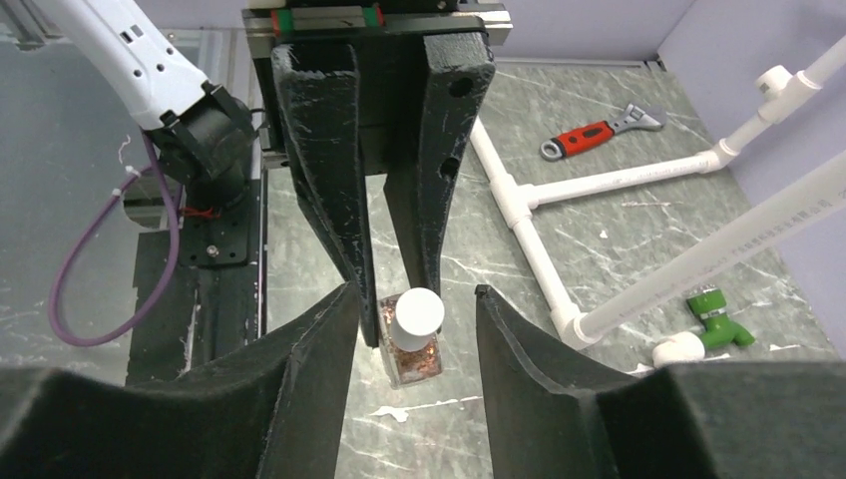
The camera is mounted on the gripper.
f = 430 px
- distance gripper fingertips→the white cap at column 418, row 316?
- approx 15 millimetres
